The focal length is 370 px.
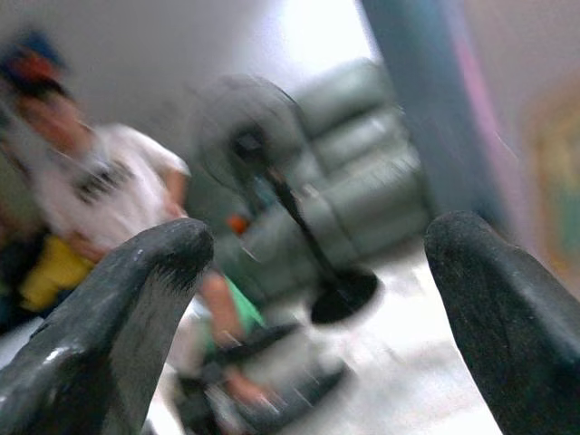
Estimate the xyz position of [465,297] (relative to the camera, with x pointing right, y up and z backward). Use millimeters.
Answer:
(40, -19, -82)

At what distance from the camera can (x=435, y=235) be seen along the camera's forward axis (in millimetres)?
93

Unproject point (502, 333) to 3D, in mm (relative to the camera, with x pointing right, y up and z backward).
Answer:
(40, -22, -68)

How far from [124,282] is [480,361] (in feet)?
0.242

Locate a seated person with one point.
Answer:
[101, 200]

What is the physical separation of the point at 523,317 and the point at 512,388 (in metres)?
0.015

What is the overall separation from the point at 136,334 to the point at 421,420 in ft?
3.234

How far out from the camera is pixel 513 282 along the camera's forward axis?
0.214 feet

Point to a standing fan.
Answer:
(264, 154)

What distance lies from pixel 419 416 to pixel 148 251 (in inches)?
39.01

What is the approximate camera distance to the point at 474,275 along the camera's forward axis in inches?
3.04

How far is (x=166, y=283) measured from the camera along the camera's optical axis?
7.8 cm

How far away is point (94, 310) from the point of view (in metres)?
0.059

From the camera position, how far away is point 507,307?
66mm

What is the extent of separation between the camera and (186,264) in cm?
8.7

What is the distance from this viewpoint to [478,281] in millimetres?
76
